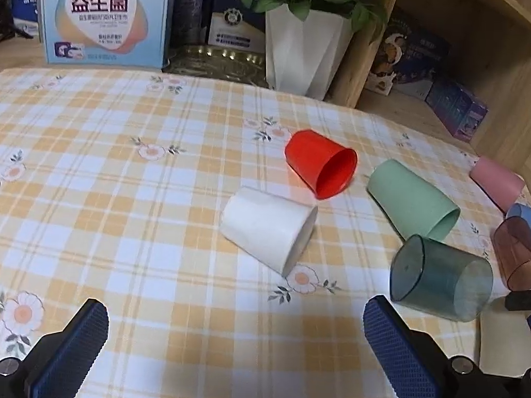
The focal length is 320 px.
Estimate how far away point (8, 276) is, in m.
0.218
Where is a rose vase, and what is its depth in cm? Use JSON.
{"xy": [302, 46], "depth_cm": 46.6}
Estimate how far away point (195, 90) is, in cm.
48.1
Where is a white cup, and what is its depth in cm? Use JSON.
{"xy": [269, 226], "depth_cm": 24.1}
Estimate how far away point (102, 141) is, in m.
0.356
